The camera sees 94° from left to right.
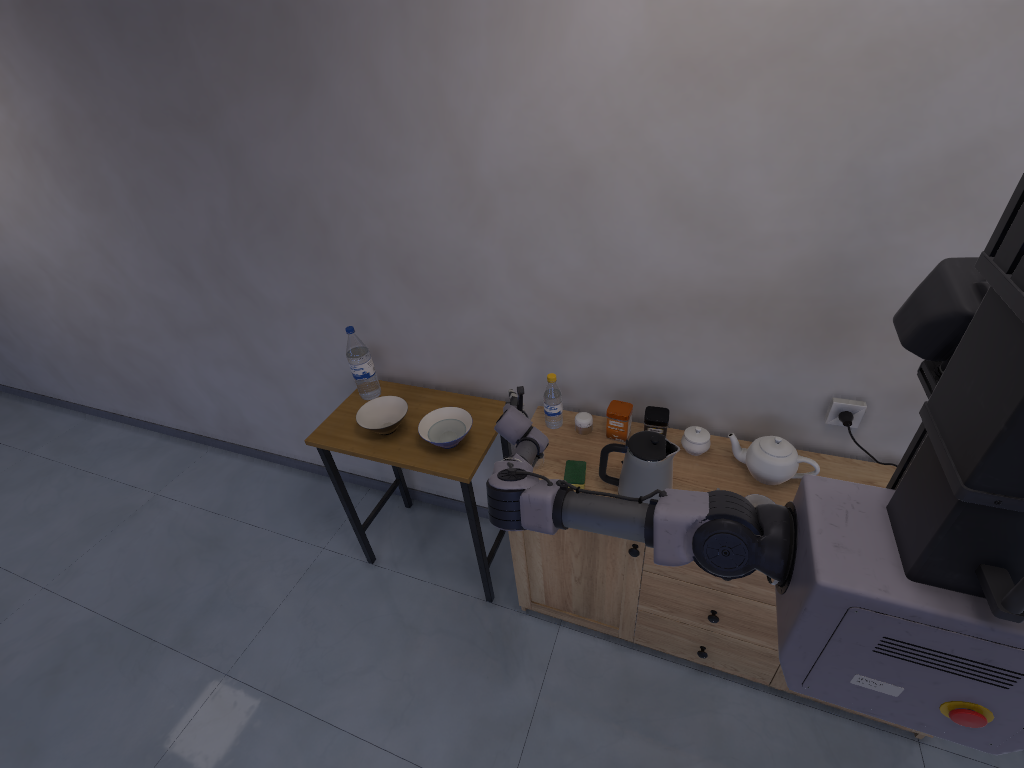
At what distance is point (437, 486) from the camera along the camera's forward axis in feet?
7.959

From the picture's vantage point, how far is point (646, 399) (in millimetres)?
1657

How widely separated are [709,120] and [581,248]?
0.448m

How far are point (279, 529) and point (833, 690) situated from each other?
2480mm

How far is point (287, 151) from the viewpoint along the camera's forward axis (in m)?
1.592

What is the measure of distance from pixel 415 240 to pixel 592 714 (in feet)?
5.755

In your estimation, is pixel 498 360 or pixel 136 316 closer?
pixel 498 360

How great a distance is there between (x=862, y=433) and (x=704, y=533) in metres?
1.104

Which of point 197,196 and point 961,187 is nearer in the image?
point 961,187

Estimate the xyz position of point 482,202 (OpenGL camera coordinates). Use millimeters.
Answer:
(-89, 546, -1451)

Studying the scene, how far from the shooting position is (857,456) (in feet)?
4.911

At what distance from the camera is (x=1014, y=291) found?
0.380m

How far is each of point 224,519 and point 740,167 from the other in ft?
9.188

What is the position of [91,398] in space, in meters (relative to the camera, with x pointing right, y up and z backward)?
(-2.893, -0.100, -3.316)

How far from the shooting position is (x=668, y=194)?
1253 millimetres

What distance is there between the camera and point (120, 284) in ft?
7.835

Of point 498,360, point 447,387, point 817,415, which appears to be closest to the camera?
point 817,415

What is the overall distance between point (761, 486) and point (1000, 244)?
115.2cm

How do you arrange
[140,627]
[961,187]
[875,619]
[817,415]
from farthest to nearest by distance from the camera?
[140,627] > [817,415] > [961,187] > [875,619]

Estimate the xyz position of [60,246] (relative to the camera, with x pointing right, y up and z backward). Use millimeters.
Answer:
(-2232, 680, -2382)

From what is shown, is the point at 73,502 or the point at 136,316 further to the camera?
the point at 73,502

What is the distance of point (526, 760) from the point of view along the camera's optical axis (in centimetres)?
160.6

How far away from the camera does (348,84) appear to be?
1387mm
